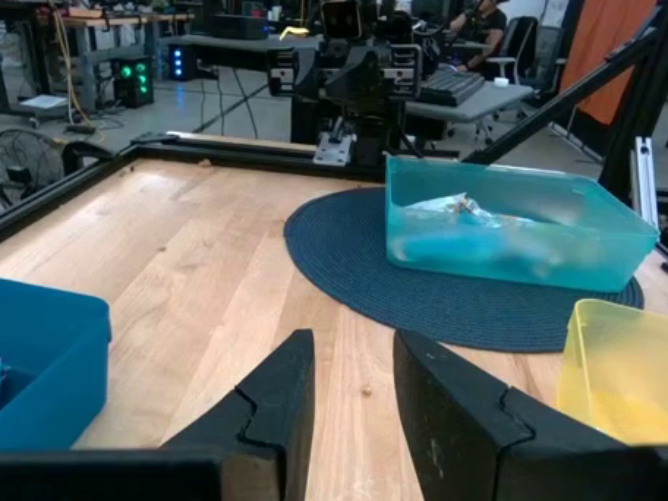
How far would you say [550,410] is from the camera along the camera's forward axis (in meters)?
0.068

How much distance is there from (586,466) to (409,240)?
42.7 cm

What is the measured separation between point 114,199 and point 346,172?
32.0cm

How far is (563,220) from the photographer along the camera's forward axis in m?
0.594

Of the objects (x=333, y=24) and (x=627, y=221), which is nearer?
(x=627, y=221)

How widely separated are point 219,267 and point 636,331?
0.336 meters

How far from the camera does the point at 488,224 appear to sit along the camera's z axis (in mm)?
452

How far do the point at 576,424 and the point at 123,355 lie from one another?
0.322 m

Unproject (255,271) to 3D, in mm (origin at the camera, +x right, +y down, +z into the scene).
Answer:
(-75, 20, 449)

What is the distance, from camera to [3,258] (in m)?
0.421

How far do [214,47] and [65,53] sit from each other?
8.854ft

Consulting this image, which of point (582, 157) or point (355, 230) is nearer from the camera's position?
point (355, 230)

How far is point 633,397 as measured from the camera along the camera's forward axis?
13.19 inches

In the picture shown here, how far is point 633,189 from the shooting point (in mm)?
632

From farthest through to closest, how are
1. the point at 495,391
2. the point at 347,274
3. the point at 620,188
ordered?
1. the point at 620,188
2. the point at 347,274
3. the point at 495,391

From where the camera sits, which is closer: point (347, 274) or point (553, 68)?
point (347, 274)

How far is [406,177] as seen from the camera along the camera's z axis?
602 mm

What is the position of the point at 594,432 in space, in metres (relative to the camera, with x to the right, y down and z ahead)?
(0.034, 0.024, 0.064)

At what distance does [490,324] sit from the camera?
0.406 meters

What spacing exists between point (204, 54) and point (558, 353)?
1084 mm

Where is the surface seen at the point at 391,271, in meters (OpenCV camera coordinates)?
(0.056, 0.021, 0.471)

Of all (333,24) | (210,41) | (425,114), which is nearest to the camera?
(333,24)

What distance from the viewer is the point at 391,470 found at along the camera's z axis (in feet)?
0.871
